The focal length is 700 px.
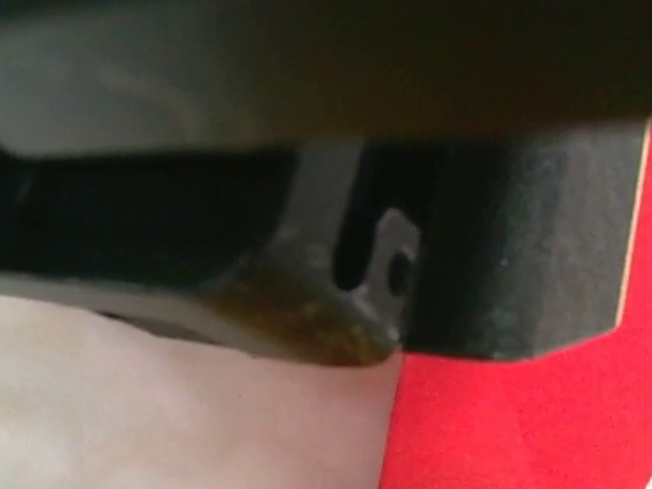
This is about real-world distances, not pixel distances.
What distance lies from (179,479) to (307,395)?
0.030 m

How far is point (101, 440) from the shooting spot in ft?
0.419

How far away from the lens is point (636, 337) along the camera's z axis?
154mm

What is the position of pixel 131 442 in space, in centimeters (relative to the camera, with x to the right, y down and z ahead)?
(-3.6, 3.7, 12.9)

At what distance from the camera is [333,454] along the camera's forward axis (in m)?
0.137

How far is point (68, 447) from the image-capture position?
0.126 metres

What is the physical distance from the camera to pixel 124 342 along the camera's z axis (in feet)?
0.453

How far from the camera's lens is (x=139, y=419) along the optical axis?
131 millimetres

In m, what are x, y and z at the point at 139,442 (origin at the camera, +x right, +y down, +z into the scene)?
(-0.035, 0.037, 0.129)

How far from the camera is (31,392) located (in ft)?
0.424

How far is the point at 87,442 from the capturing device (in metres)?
0.127

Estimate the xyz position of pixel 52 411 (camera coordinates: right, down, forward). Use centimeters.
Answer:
(-5.0, 3.1, 12.8)

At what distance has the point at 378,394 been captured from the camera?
146mm
